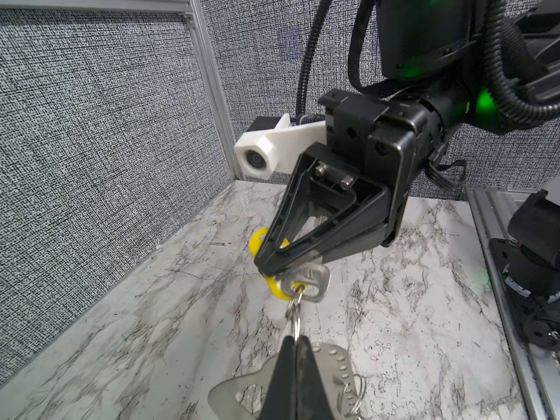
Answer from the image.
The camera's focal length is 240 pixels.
the camera and the yellow tag @ x=278, y=288 more than 2 inches apart? yes
depth from camera for the surface at x=84, y=22
Measure in inches. A rough figure will do. Roughly 19 inches.
I'd like the distance from the camera to the surface at x=33, y=238. Measure in inches. A rough figure will do. I'd estimate 18 inches.
Estimate the true distance between the yellow tag @ x=278, y=288 and the surface at x=538, y=401. Measure in inches. A rough figure will do. I'd say 15 inches.
Depth to the surface at x=227, y=205, please. Measure in inches. A rough figure will do. The depth is 29 inches.
How far is the surface at x=292, y=158 from me, looking through this camera (inches)? A rough figure will do. About 8 inches from the camera.
depth of the surface at x=538, y=401
Measure in inches. A rough figure will do. 10 inches.
How much further from the camera does the surface at x=405, y=354 appear to be than the surface at x=538, y=121 (inches)? A rough figure will do. About 7 inches.
